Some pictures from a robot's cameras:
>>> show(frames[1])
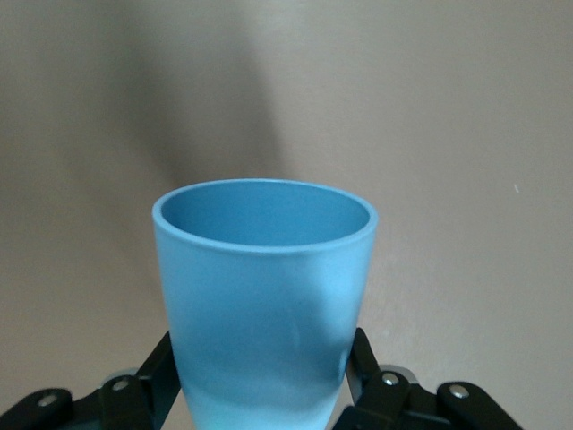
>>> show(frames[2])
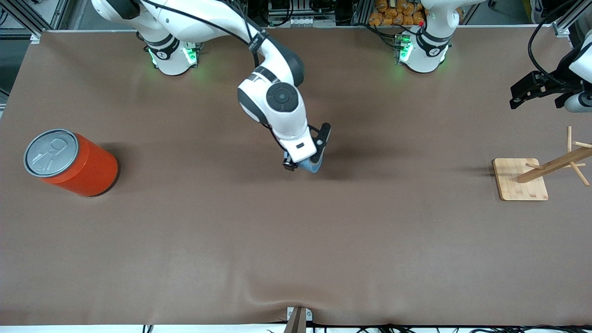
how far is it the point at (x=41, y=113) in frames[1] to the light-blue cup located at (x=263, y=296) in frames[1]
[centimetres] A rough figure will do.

30

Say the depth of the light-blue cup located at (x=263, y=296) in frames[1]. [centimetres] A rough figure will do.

10

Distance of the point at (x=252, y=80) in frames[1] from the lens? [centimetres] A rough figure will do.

28

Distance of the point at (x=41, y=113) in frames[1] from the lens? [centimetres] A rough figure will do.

30

